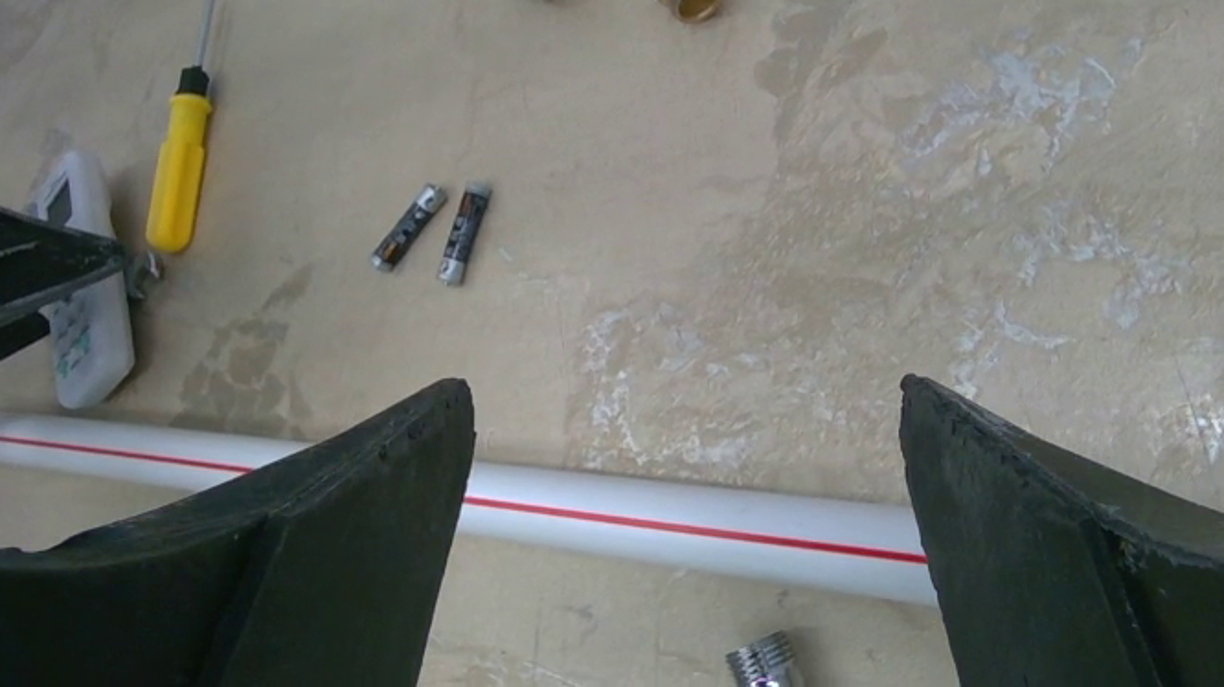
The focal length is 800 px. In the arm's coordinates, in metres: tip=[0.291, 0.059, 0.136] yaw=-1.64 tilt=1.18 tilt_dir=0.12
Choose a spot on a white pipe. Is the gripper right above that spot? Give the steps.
White pipe: pixel (778, 539)
Going straight down, the gripper lands at: (841, 448)
Gap right in the picture ≈ -0.013 m
Gap up in the picture ≈ -0.026 m
Picture right, in the arm's axes = (cos(yaw), sin(yaw)) = (cos(-1.64), sin(-1.64)) = (-0.069, -0.998)
Picture up, in the arm's axes = (-sin(yaw), cos(yaw)) = (0.998, -0.069)
Move = gap right × picture right + gap up × picture up = -0.013 × (-0.069, -0.998) + (-0.026) × (0.998, -0.069) = (-0.025, 0.015) m
Target = tip + move = (0.291, 0.059) + (-0.025, 0.015) = (0.266, 0.074) m
Length of the move = √((-0.025)² + 0.015²) = 0.029 m
Lined up (within 0.02 m)? 0.029 ≥ 0.02, so no
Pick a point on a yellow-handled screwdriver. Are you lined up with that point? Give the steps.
Yellow-handled screwdriver: pixel (177, 177)
Going straight down, the gripper lands at: (841, 448)
Gap right in the picture ≈ -0.323 m
Gap up in the picture ≈ 0.142 m
Picture right, in the arm's axes = (cos(yaw), sin(yaw)) = (cos(-1.64), sin(-1.64)) = (-0.069, -0.998)
Picture up, in the arm's axes = (-sin(yaw), cos(yaw)) = (0.998, -0.069)
Move = gap right × picture right + gap up × picture up = -0.323 × (-0.069, -0.998) + 0.142 × (0.998, -0.069) = (0.164, 0.313) m
Target = tip + move = (0.291, 0.059) + (0.164, 0.313) = (0.455, 0.372) m
Length of the move = √(0.164² + 0.313²) = 0.353 m
Lined up (within 0.02 m)? 0.353 ≥ 0.02, so no
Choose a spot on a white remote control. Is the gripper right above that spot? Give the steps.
White remote control: pixel (90, 320)
Going straight down, the gripper lands at: (841, 448)
Gap right in the picture ≈ -0.348 m
Gap up in the picture ≈ 0.068 m
Picture right, in the arm's axes = (cos(yaw), sin(yaw)) = (cos(-1.64), sin(-1.64)) = (-0.069, -0.998)
Picture up, in the arm's axes = (-sin(yaw), cos(yaw)) = (0.998, -0.069)
Move = gap right × picture right + gap up × picture up = -0.348 × (-0.069, -0.998) + 0.068 × (0.998, -0.069) = (0.092, 0.343) m
Target = tip + move = (0.291, 0.059) + (0.092, 0.343) = (0.383, 0.402) m
Length of the move = √(0.092² + 0.343²) = 0.355 m
Lined up (within 0.02 m)? 0.355 ≥ 0.02, so no
